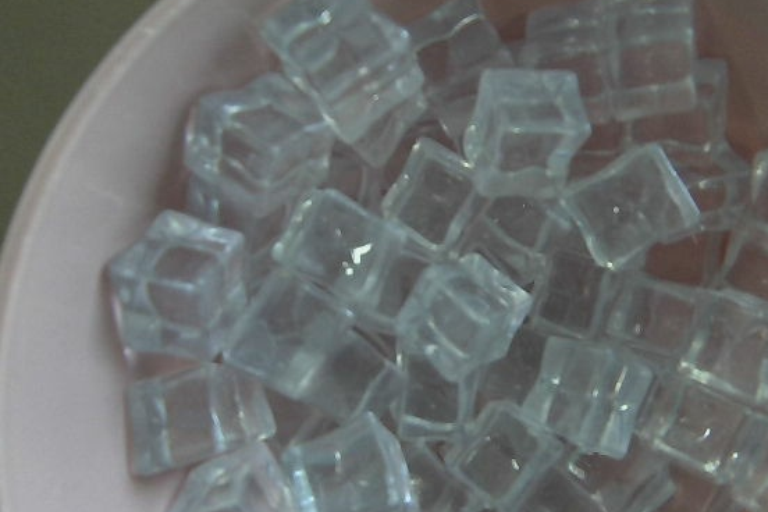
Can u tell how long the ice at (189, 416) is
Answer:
about 3.0 centimeters
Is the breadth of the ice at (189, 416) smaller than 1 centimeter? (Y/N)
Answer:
N
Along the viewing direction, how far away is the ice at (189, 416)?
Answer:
about 14.5 centimeters
